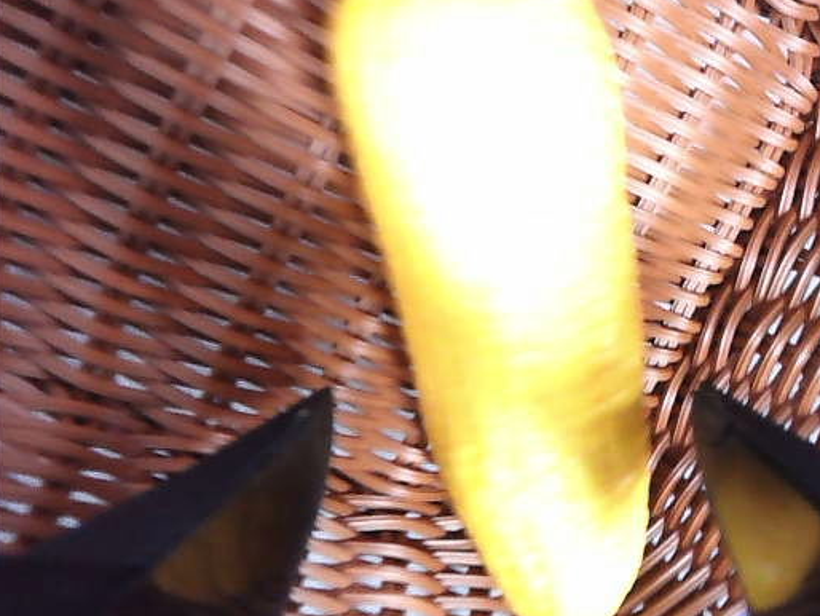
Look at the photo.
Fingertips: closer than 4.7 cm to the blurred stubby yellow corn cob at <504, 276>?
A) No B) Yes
B
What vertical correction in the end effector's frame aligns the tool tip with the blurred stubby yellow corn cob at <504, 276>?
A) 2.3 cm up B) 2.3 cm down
A
